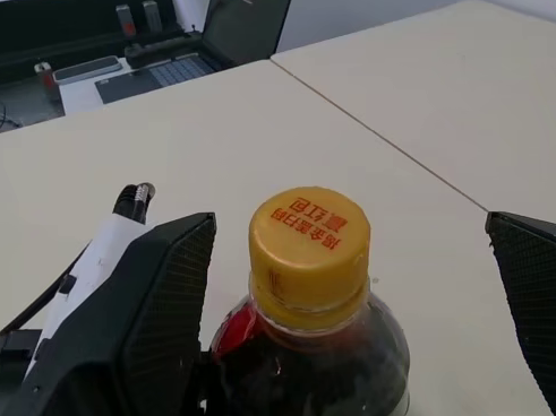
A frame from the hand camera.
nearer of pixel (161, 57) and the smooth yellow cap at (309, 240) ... the smooth yellow cap at (309, 240)
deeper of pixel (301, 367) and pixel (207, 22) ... pixel (207, 22)
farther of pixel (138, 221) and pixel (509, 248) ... pixel (138, 221)
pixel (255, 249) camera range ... 9.5 centimetres
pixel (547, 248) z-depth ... 7.7 centimetres
